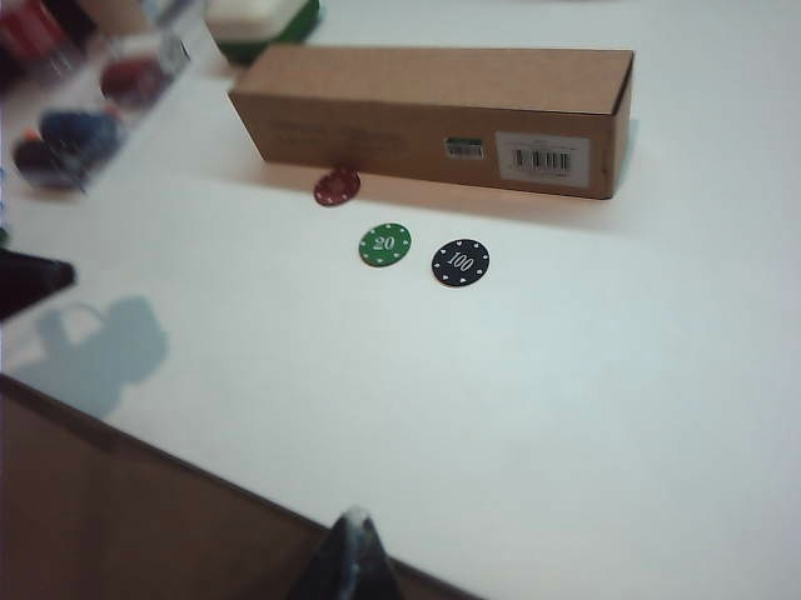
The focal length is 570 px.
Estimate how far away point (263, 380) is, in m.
0.364
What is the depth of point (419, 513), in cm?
29.1
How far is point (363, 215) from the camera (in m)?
0.427
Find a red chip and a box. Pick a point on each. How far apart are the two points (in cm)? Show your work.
Red chip: at (341, 184), depth ≈ 45.1 cm
Box: at (513, 119), depth ≈ 35.4 cm
Offset across the image ≈ 12.1 cm
Depth offset = 45.1 - 35.4 = 9.7 cm
Distance = sqrt(offset across the image^2 + depth offset^2) = sqrt(12.1^2 + 9.7^2) = 15.5 cm
